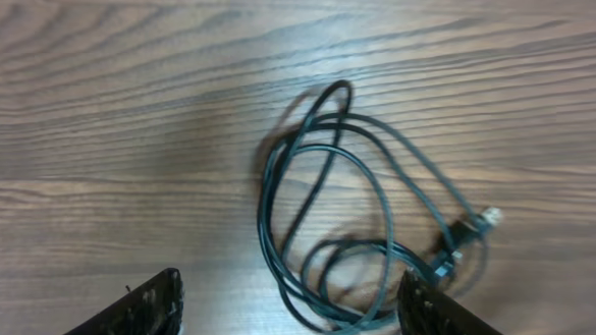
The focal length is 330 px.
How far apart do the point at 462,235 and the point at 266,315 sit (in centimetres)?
18.4

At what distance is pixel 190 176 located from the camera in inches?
10.06

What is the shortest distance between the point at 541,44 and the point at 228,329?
35.1cm

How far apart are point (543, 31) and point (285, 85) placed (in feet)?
0.693

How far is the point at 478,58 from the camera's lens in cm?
26.2

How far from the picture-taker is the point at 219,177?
0.258 metres

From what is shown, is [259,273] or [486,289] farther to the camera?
[486,289]

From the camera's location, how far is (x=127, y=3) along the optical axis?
0.229 m

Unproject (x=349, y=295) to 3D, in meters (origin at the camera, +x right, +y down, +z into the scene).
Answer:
(0.046, 0.113, 0.290)

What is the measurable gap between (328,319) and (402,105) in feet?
0.630

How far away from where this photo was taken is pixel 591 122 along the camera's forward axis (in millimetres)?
284

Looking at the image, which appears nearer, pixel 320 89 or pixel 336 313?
pixel 320 89

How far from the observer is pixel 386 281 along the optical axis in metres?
0.285

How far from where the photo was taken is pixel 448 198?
0.283 meters

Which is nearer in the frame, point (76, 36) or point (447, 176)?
point (76, 36)

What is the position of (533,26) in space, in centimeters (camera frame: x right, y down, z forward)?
(18.7, -11.2, 26.3)

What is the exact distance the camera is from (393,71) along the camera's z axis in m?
0.257

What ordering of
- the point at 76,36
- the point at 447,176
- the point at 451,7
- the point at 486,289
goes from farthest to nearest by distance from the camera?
the point at 486,289, the point at 447,176, the point at 451,7, the point at 76,36

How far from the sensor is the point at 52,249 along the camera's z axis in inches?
10.04

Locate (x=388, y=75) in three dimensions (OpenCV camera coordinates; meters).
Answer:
(0.070, -0.071, 0.257)

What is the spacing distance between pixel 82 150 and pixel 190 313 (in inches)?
6.15

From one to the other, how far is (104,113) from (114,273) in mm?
127

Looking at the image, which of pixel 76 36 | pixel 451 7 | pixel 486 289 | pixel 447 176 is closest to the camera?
pixel 76 36
